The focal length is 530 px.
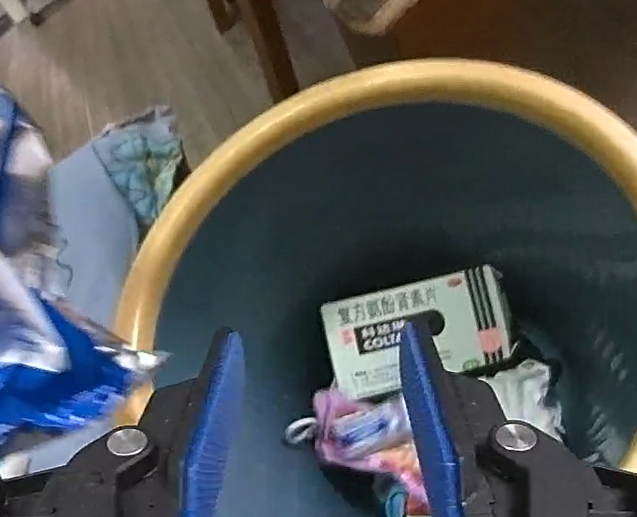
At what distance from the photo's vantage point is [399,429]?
331mm

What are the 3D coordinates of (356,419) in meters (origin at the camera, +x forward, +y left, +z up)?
(0.349, -0.025, -0.110)

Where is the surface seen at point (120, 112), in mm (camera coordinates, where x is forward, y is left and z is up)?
(843, 341, 245)

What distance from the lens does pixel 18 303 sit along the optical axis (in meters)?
0.140

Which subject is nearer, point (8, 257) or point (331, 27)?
point (8, 257)

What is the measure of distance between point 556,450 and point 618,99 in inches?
22.06

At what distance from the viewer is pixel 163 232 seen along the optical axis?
0.871ft

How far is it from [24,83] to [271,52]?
0.853 m

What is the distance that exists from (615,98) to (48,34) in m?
1.336

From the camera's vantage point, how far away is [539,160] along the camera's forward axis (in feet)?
0.805

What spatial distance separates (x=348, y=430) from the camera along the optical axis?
347 millimetres

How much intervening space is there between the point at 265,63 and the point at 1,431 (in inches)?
21.57

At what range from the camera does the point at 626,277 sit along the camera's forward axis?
21.5 cm

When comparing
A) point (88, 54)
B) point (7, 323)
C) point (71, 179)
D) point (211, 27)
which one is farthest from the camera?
point (88, 54)

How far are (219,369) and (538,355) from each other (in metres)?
0.345

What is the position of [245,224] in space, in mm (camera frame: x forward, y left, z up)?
(296, 41, 19)

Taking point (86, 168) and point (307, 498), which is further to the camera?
point (86, 168)

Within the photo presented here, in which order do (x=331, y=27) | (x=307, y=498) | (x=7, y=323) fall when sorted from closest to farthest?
(x=7, y=323), (x=307, y=498), (x=331, y=27)

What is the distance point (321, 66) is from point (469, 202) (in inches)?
18.36

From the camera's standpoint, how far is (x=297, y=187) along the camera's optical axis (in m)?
0.300

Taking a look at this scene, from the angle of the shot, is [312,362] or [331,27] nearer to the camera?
[312,362]

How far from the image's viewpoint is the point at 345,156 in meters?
0.292

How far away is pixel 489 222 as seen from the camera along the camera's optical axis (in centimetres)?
31.9
